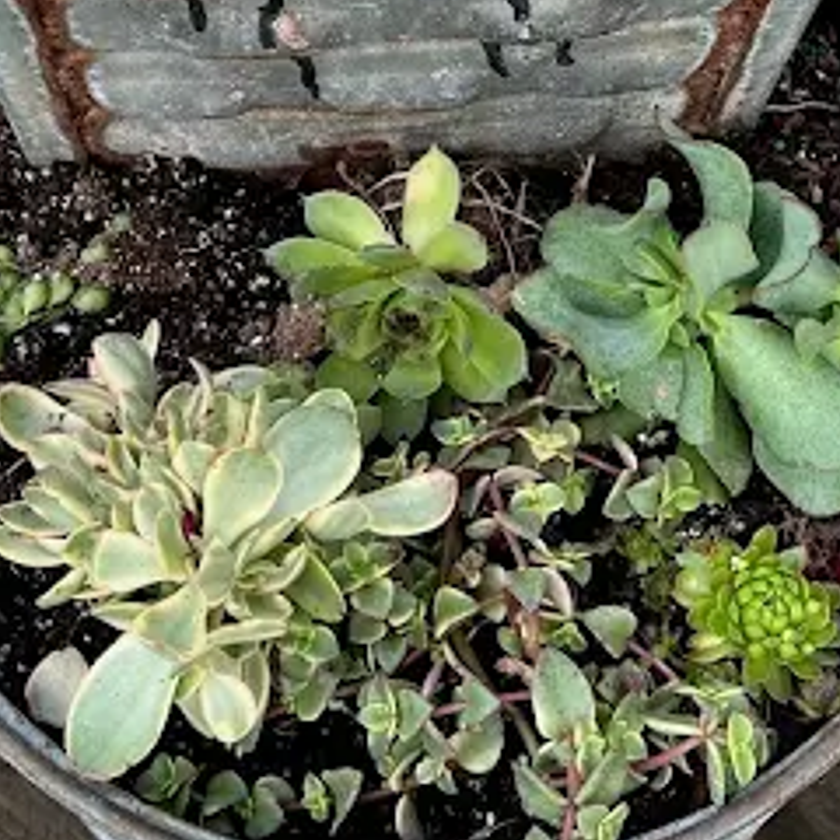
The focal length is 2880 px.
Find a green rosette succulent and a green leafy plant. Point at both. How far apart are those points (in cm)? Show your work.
Green rosette succulent: at (194, 540), depth ≈ 87.0 cm
Green leafy plant: at (754, 327), depth ≈ 90.9 cm
Difference across the image ≈ 18.4 cm
Depth difference = 90.9 − 87.0 = 3.9 cm
Distance = √(difference across the image² + depth difference²) = √(18.4² + 3.9²) = 18.8 cm
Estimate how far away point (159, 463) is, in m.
0.868
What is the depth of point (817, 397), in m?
0.893
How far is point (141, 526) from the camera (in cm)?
85.6
